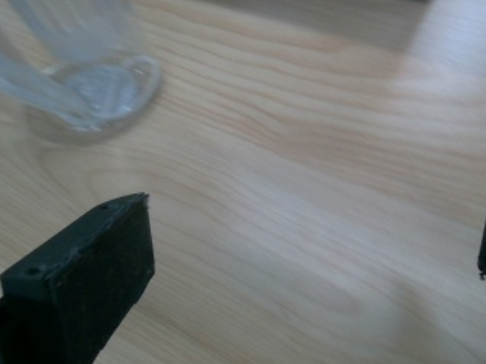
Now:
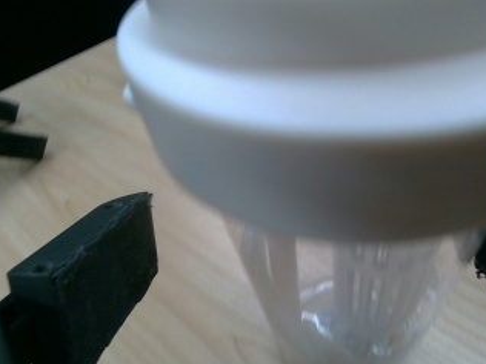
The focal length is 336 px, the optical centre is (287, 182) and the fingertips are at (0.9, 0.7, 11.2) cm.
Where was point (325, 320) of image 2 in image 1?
[89, 88]
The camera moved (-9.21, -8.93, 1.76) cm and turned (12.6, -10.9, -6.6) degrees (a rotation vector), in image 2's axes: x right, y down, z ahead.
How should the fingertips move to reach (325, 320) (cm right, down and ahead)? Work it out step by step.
Match in image 1: (89, 88)
Lens distortion: small
Corrected for the turn = (89, 88) rotated by (-12.6, 10.9, 6.6) degrees = (179, 153)
Disparity in y = 153 - 320 = -167 px
Pixels from centre = 153 - 182 = -29 px
Depth = (focal length * move down - pixels from centre * move ahead) / disparity = (336 * (-8.93) - (-29) * 1.76) / (-167) = (-3000.48 - (-51.04)) / (-167) = -2949.44 / (-167) = 17.7 cm
Right of the camera = (x - centre x) * depth / focal length = (325 - 287) * 17.7 / 336 = 2.0 cm
Down from the camera = (y - centre y) * depth / focal length = (320 - 182) * 17.7 / 336 = 7.3 cm
Offset = (right, down, depth) - fingertips = (2.0, 7.3, 17.7) - (0.9, 0.7, 11.2) = (1.1, 6.6, 6.5) cm
Is that point where the fingertips would close? no
